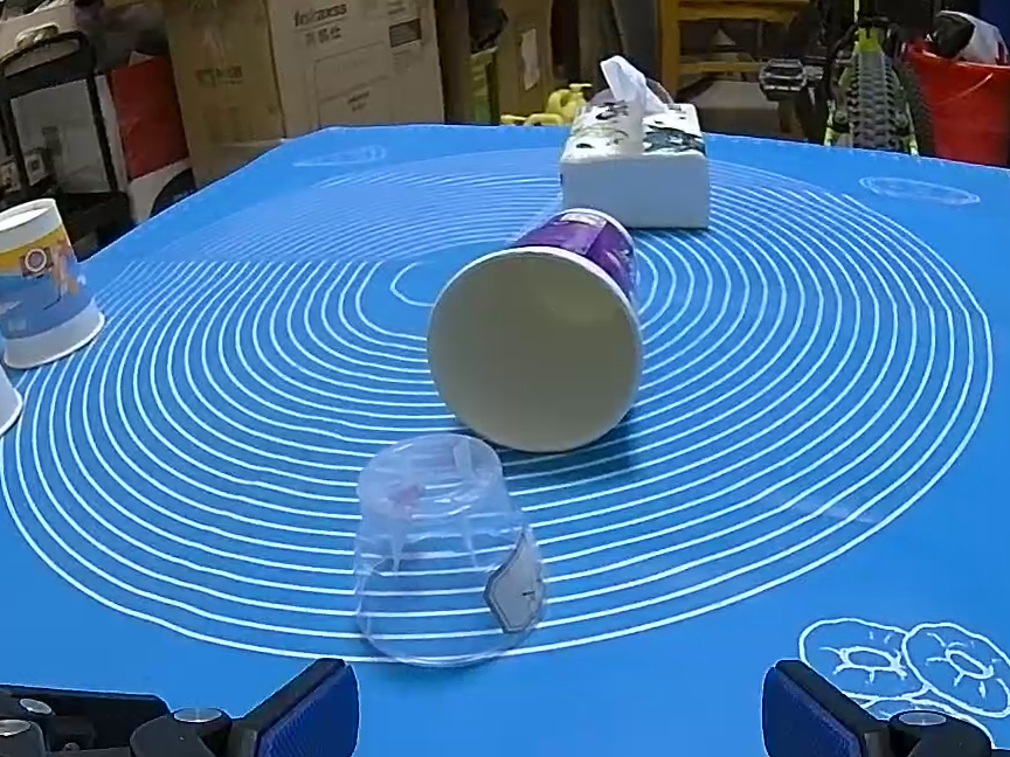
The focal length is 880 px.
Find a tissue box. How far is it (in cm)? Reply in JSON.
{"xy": [624, 168], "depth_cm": 49.6}
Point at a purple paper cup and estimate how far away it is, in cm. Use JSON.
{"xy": [533, 337], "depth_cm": 31.3}
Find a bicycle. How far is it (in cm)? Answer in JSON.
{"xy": [878, 110], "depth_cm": 79.7}
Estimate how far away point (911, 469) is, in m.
0.315
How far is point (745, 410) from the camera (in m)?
0.354
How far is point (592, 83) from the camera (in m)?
2.018
